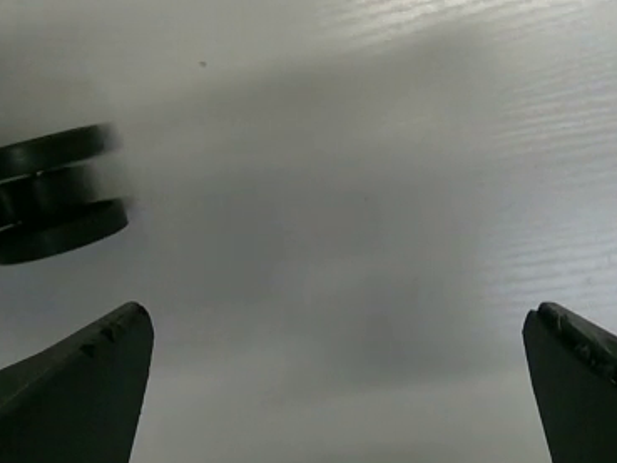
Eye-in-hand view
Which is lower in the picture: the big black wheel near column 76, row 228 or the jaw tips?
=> the jaw tips
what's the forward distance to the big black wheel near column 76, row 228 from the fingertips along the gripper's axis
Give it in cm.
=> 8.3cm
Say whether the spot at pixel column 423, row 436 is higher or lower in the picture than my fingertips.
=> lower
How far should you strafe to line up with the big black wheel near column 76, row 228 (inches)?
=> left 4.0in
